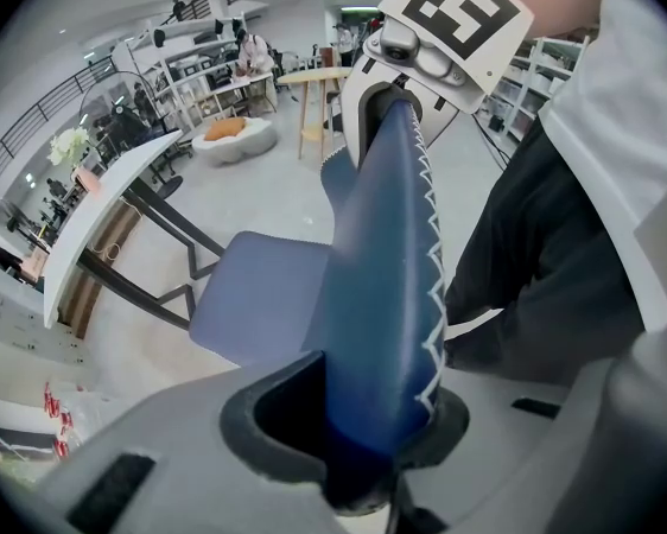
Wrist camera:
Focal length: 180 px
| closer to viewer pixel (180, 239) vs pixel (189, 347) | Pixel (189, 347) |
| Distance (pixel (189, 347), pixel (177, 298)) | 337 mm |
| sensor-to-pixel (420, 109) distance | 109 mm |
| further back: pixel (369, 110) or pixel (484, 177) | Pixel (484, 177) |
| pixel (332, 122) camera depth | 919 mm |
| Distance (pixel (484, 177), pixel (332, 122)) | 1548 mm |
